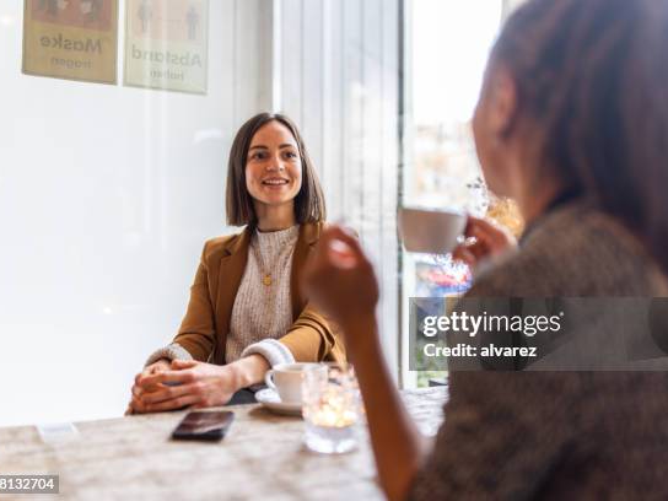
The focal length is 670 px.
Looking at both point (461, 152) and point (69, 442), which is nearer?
point (69, 442)

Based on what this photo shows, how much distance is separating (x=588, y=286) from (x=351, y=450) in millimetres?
505

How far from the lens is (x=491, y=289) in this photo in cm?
57

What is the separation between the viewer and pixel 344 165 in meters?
2.86

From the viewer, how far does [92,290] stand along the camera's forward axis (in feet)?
8.34

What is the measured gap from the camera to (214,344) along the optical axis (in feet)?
6.17

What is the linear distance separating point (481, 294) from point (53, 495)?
53 centimetres

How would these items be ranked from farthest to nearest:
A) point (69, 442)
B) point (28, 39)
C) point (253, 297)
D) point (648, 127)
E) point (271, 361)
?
point (28, 39) → point (253, 297) → point (271, 361) → point (69, 442) → point (648, 127)

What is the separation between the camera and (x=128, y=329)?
2.61 metres

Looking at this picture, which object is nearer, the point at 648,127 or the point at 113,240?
the point at 648,127

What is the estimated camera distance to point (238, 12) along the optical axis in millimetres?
2837

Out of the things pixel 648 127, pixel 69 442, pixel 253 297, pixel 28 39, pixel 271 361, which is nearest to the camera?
pixel 648 127

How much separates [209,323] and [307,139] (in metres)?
1.21

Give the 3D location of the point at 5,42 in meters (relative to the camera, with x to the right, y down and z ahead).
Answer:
(-1.17, -0.74, 2.40)

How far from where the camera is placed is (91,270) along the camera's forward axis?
2542 millimetres

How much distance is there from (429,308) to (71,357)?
134cm

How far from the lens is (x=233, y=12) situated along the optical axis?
111 inches

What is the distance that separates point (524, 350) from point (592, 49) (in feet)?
0.90

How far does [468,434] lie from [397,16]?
253cm

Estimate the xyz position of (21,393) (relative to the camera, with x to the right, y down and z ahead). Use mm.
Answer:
(-1118, 512, 2411)

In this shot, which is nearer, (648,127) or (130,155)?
(648,127)

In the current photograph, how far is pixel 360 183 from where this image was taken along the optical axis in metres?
2.85

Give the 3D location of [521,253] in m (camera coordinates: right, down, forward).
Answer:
(0.16, 0.00, 0.57)
